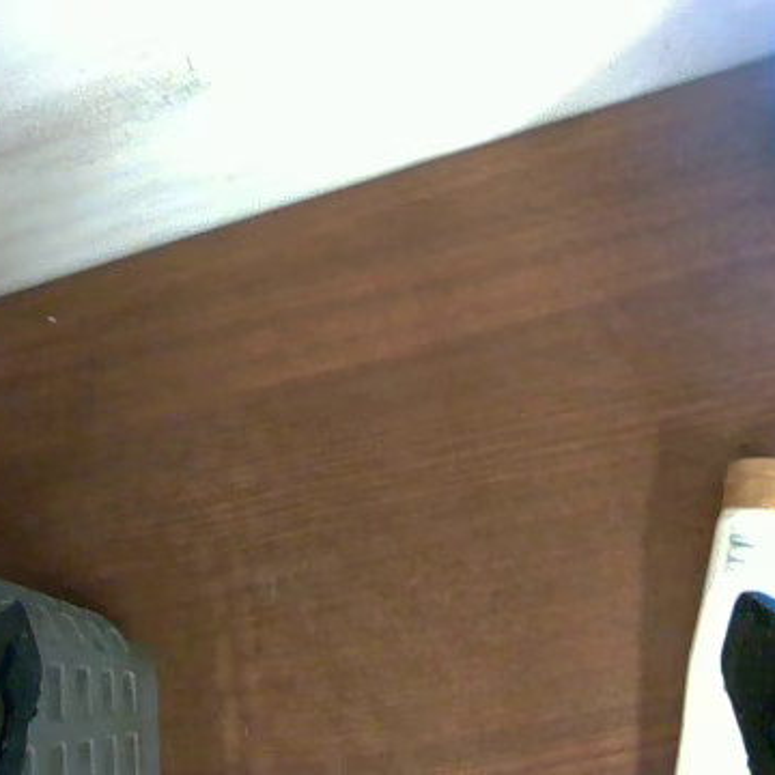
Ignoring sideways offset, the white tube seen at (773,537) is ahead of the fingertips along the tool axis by 198 mm.
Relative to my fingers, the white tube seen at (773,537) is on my right.
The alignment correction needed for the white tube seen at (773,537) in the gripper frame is 187 mm right and 138 mm down.
